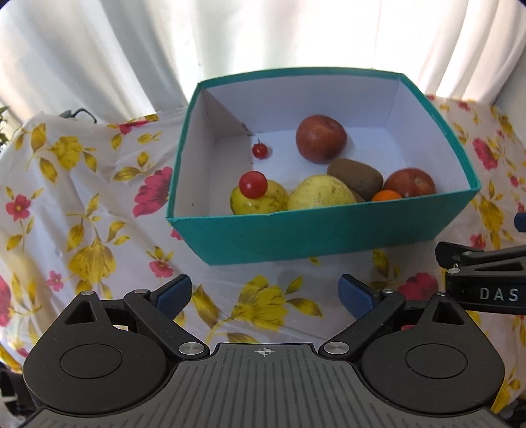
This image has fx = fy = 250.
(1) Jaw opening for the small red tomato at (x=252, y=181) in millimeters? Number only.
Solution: 26
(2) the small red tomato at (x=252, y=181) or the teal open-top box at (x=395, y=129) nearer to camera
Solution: small red tomato
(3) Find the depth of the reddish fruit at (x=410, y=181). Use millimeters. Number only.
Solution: 233
